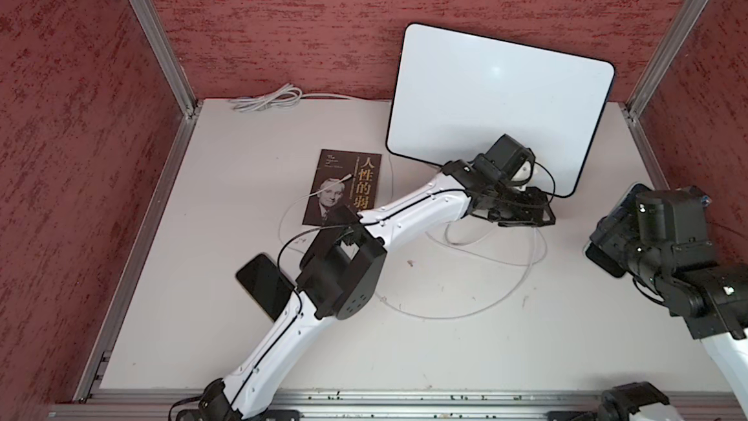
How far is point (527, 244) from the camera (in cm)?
99.4
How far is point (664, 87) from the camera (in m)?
1.17
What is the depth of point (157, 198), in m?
1.10
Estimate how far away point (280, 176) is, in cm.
109.0
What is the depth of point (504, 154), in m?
0.76
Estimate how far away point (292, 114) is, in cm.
122.6
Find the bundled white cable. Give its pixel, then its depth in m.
(284, 96), 1.224 m
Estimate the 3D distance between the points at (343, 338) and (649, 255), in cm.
53.1
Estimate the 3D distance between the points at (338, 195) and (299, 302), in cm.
43.0
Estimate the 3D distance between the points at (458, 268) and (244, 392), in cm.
47.3
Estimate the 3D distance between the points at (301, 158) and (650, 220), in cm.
77.3
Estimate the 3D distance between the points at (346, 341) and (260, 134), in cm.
57.0
